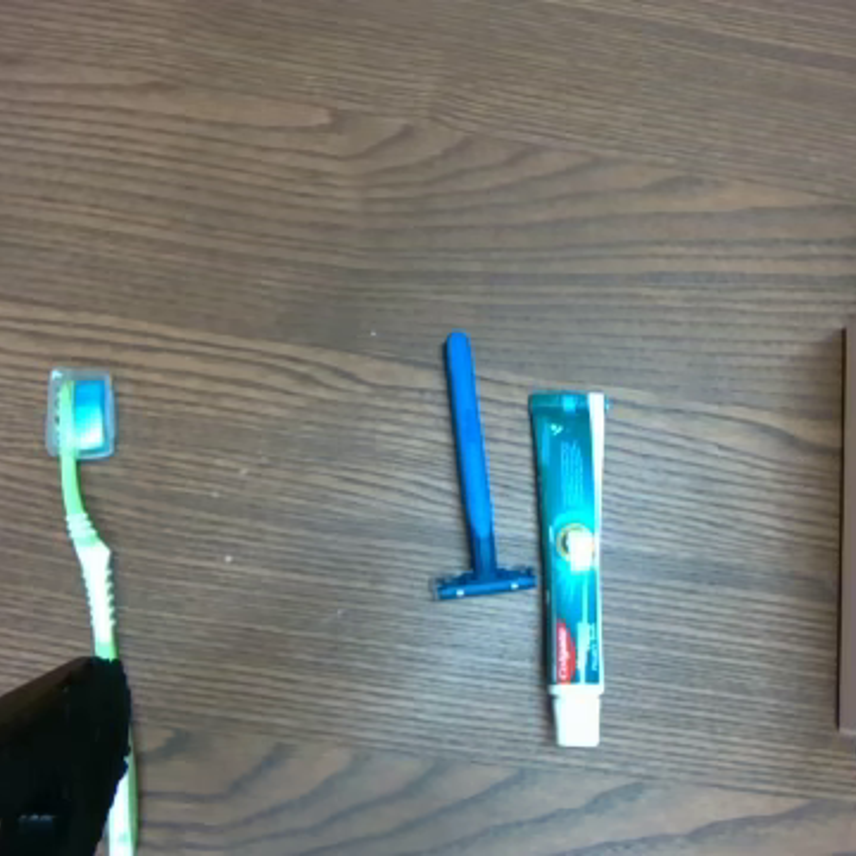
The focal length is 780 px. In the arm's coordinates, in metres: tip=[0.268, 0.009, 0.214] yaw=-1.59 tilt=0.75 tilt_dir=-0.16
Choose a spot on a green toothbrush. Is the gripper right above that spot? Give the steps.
Green toothbrush: pixel (93, 548)
Where the gripper would land: (417, 670)
Offset right in the picture: about -0.127 m
Offset up in the picture: about 0.045 m
Picture right, in the arm's axes = (cos(yaw), sin(yaw)) = (cos(-1.59), sin(-1.59)) = (-0.019, -1.000)
Picture up, in the arm's axes = (-sin(yaw), cos(yaw)) = (1.000, -0.019)
Move = offset right * picture right + offset up * picture up = -0.127 * (-0.019, -1.000) + 0.045 * (1.000, -0.019) = (0.047, 0.126) m
Target = tip + move = (0.268, 0.009) + (0.047, 0.126) = (0.315, 0.135) m
Distance to move = sqrt(0.047^2 + 0.126^2) = 0.134 m
Lined up (within 0.02 m)? 0.134 >= 0.02, so no
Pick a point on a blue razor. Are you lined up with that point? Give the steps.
Blue razor: pixel (469, 464)
Where the gripper would land: (417, 670)
Offset right in the picture: about 0.017 m
Offset up in the picture: about 0.081 m
Picture right, in the arm's axes = (cos(yaw), sin(yaw)) = (cos(-1.59), sin(-1.59)) = (-0.019, -1.000)
Picture up, in the arm's axes = (-sin(yaw), cos(yaw)) = (1.000, -0.019)
Move = offset right * picture right + offset up * picture up = 0.017 * (-0.019, -1.000) + 0.081 * (1.000, -0.019) = (0.081, -0.019) m
Target = tip + move = (0.268, 0.009) + (0.081, -0.019) = (0.349, -0.010) m
Distance to move = sqrt(0.081^2 + (-0.019)^2) = 0.083 m
Lined up (within 0.02 m)? 0.083 >= 0.02, so no
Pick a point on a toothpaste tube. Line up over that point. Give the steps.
Toothpaste tube: pixel (567, 559)
Where the gripper would land: (417, 670)
Offset right in the picture: about 0.057 m
Offset up in the picture: about 0.043 m
Picture right, in the arm's axes = (cos(yaw), sin(yaw)) = (cos(-1.59), sin(-1.59)) = (-0.019, -1.000)
Picture up, in the arm's axes = (-sin(yaw), cos(yaw)) = (1.000, -0.019)
Move = offset right * picture right + offset up * picture up = 0.057 * (-0.019, -1.000) + 0.043 * (1.000, -0.019) = (0.042, -0.058) m
Target = tip + move = (0.268, 0.009) + (0.042, -0.058) = (0.310, -0.049) m
Distance to move = sqrt(0.042^2 + (-0.058)^2) = 0.072 m
Lined up to begin with (within 0.02 m)? 0.072 >= 0.02, so no
